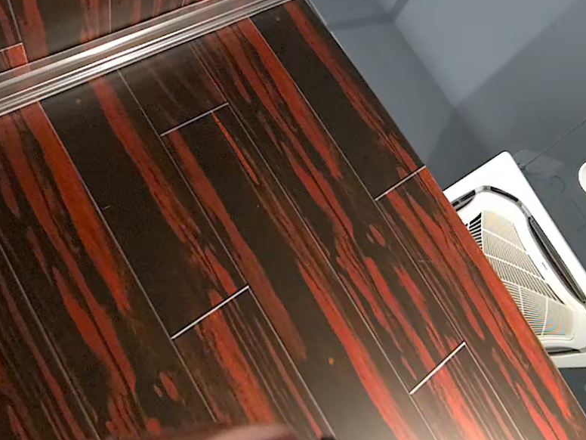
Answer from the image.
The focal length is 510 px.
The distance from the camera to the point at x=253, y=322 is 65.5 cm.
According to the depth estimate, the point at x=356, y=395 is 66.9 cm from the camera.
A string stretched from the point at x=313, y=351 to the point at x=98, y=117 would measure 40.4 cm.
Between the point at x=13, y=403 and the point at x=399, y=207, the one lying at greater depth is the point at x=399, y=207.
